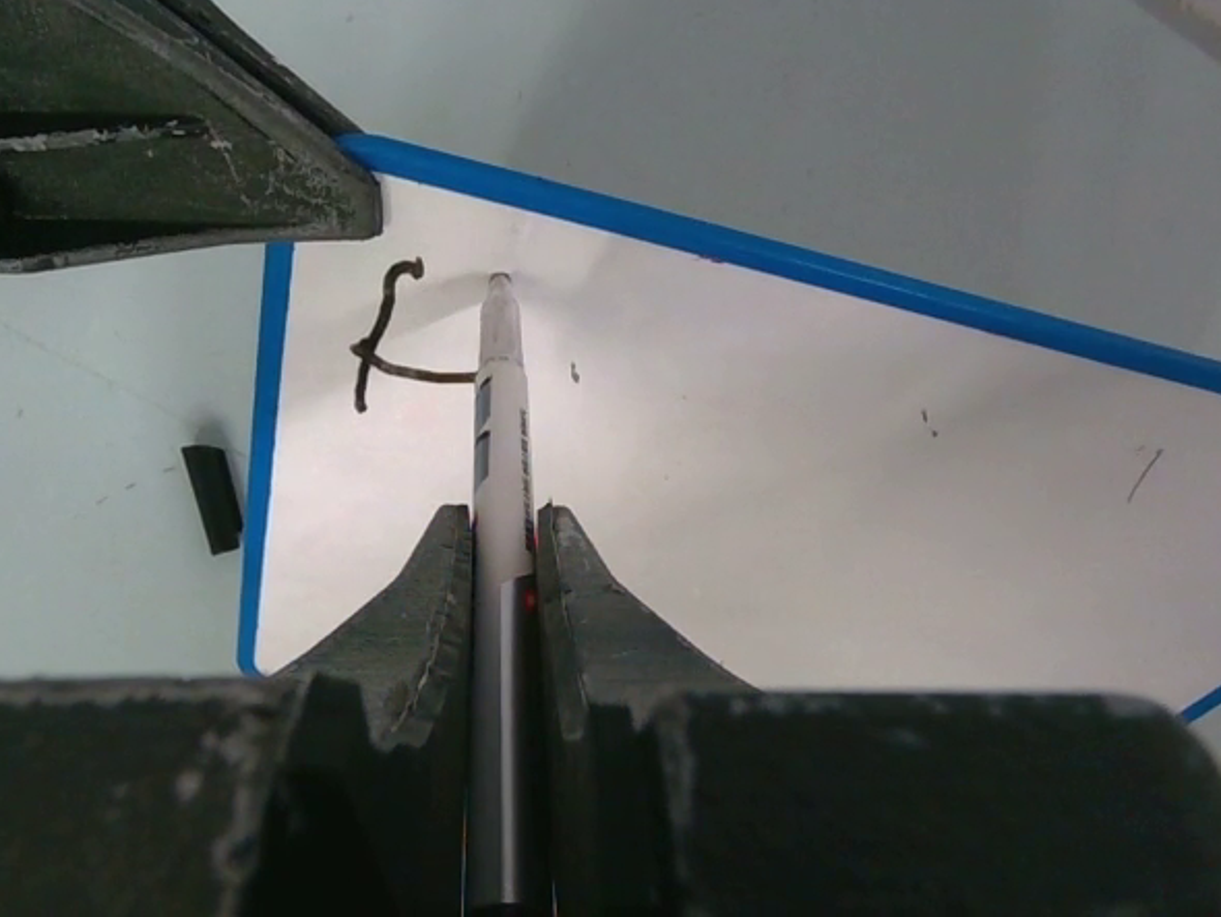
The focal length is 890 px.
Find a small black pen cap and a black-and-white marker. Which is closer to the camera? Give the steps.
Small black pen cap: at (212, 497), depth: about 33.2 cm
Black-and-white marker: at (501, 410), depth: about 16.1 cm
Depths: 16.1 < 33.2
Closer: black-and-white marker
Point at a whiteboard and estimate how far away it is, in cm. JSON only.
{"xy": [870, 485], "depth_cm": 22.3}
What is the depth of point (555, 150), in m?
0.367
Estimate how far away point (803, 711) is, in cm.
3.4
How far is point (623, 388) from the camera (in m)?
0.207
